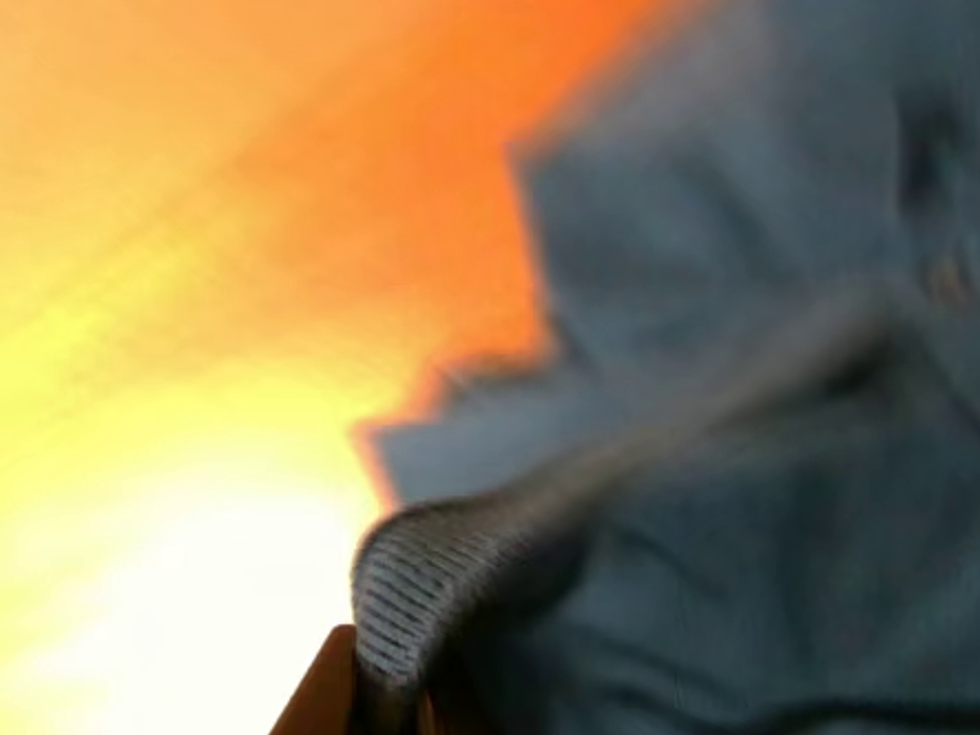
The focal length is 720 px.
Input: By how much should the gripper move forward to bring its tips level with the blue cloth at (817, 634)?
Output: 0.110 m.
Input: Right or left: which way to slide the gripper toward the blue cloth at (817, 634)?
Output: Right.
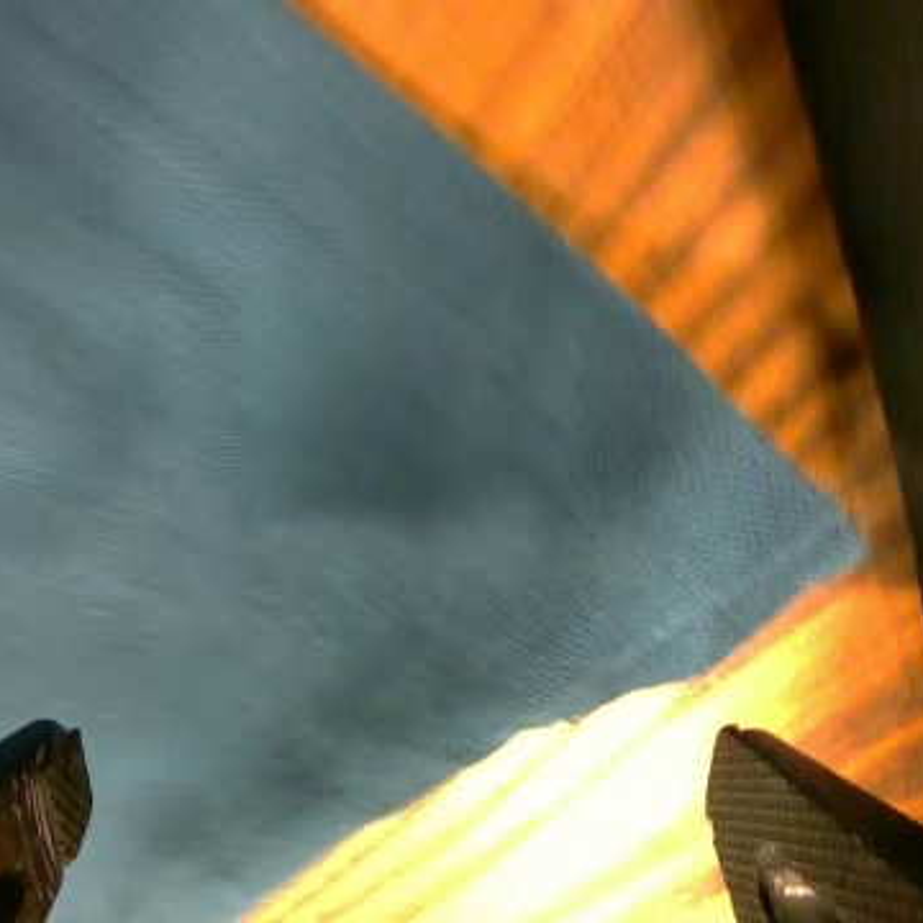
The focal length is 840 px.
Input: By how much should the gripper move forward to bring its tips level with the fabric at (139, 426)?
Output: 0.035 m.
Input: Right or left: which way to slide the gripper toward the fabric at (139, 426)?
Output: Left.
